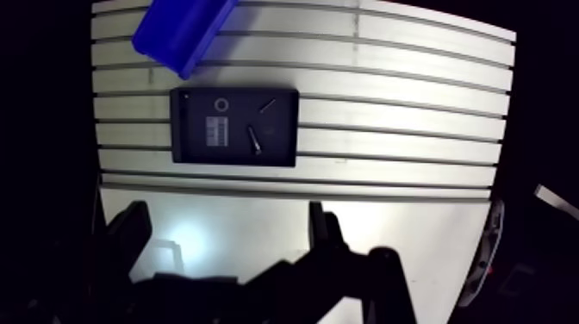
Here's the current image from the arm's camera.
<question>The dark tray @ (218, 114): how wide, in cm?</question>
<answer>12.9 cm</answer>
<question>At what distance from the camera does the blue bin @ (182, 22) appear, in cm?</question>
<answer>48.8 cm</answer>
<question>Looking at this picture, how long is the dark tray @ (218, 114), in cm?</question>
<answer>20.7 cm</answer>
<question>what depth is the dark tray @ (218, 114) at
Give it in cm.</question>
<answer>53.7 cm</answer>
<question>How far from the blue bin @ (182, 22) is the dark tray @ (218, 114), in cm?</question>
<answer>16.9 cm</answer>
